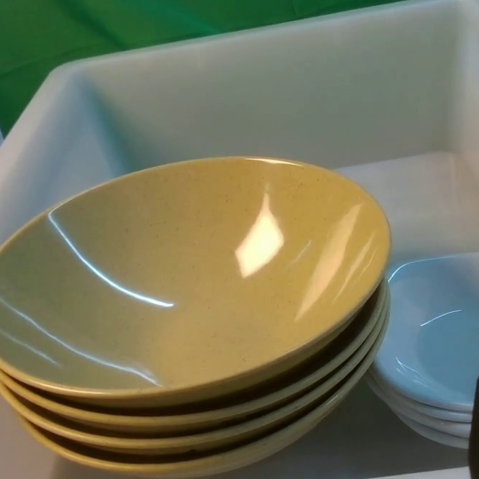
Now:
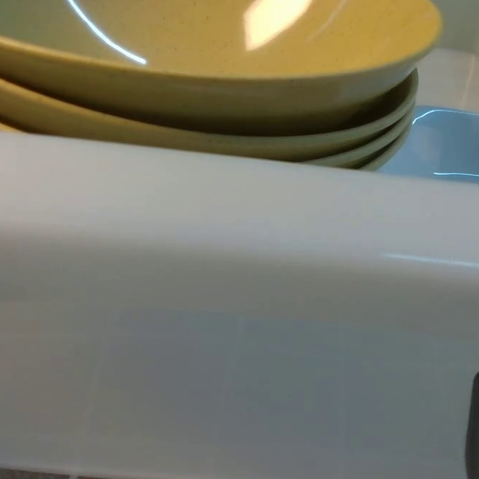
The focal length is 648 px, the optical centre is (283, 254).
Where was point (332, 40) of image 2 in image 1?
[314, 236]
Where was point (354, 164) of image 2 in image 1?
[346, 376]
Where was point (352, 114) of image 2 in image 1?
[334, 346]
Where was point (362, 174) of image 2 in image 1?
out of view
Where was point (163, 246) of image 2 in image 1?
out of view
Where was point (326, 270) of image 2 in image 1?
out of view
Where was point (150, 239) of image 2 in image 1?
out of view
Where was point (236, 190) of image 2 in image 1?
out of view
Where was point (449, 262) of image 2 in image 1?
out of view
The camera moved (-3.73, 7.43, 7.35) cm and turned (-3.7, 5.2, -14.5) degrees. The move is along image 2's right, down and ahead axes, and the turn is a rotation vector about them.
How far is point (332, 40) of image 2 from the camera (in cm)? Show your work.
Match in image 1: (314, 236)
Lens distortion: small
Without the rotation = (314, 236) rotated by (3.7, -5.2, 14.5) degrees = (265, 195)
Disparity in y = 195 − 40 = 155 px
Pixels from centre = 195 − 254 = -59 px
Depth = (focal length × move down − pixels from centre × move ahead) / disparity = (648 × 7.43 − (-59) × 7.35) / 155 = (4814.64 − (-433.65)) / 155 = 5248.29 / 155 = 33.9 cm
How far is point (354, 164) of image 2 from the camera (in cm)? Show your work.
Match in image 1: (346, 376)
Lens distortion: small
Without the rotation = (346, 376) rotated by (3.7, -5.2, 14.5) degrees = (260, 338)
Disparity in y = 338 − 164 = 174 px
Pixels from centre = 338 − 254 = 84 px
Depth = (focal length × move down − pixels from centre × move ahead) / disparity = (648 × 7.43 − 84 × 7.35) / 174 = (4814.64 − 617.4) / 174 = 4197.24 / 174 = 24.1 cm
